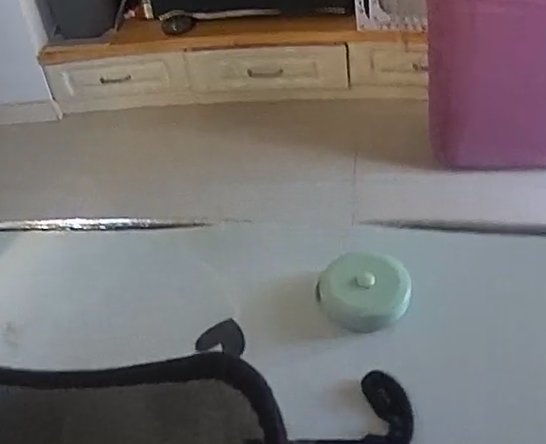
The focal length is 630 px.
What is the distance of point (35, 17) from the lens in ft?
6.31

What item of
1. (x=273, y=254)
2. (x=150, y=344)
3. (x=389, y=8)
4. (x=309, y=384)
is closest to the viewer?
(x=309, y=384)

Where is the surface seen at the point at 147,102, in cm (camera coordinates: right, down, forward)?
(-40.8, -39.6, 202.5)

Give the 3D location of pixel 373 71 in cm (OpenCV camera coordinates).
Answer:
(29.6, -45.2, 183.1)

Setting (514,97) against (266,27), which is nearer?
(514,97)

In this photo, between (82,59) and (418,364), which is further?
(82,59)

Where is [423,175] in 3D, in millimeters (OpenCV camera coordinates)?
(395, -126, 1632)

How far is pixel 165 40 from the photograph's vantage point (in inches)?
74.30

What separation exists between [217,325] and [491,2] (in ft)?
4.21

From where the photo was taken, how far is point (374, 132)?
1.79 meters

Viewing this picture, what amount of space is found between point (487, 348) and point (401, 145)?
1.46 metres

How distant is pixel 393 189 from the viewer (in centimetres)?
160.0

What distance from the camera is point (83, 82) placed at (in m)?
2.01

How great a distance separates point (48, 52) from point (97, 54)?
193mm

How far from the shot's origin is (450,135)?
159.2cm

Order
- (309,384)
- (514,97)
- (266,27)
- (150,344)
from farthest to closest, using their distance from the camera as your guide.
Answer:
(266,27) → (514,97) → (150,344) → (309,384)

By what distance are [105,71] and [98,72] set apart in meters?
0.02

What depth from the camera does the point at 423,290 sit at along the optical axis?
355 millimetres

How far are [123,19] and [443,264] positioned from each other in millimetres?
1898

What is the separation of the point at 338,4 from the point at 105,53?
2.423 feet

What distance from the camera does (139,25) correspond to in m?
1.98

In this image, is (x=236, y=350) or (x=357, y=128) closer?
(x=236, y=350)

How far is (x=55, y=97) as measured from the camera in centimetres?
206.0
